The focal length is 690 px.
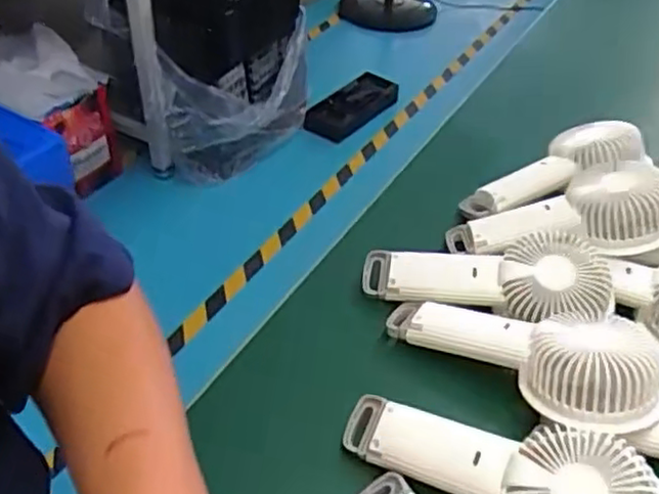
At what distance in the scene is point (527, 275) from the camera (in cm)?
50.4

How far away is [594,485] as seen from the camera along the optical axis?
1.203 feet

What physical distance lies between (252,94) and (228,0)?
26.0 cm

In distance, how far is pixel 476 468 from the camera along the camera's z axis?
0.40m

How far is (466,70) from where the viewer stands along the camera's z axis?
2.21m

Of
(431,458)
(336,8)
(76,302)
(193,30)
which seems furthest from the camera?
(336,8)

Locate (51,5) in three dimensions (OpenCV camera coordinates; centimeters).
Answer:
(-63.0, -54.8, 153.3)

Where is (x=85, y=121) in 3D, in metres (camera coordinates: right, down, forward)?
(-0.564, -0.292, 1.573)

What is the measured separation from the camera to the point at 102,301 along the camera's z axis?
365mm

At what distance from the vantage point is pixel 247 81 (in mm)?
1665

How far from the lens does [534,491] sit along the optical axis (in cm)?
37.7

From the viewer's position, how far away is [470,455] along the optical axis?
40.4 cm

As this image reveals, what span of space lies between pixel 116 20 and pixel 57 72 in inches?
7.10

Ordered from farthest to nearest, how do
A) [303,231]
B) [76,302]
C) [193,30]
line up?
[303,231], [193,30], [76,302]

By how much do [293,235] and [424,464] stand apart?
1264 mm

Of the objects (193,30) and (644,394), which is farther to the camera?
(193,30)

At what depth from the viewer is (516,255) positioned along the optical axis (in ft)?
1.73

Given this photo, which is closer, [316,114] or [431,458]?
[431,458]

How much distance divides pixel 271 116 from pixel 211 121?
0.20 meters

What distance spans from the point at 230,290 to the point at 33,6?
0.80 meters

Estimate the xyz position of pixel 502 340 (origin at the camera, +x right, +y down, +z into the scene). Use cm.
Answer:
(11.8, 6.3, 47.2)

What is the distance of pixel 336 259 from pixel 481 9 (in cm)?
235.9

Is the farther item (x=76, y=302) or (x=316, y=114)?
(x=316, y=114)
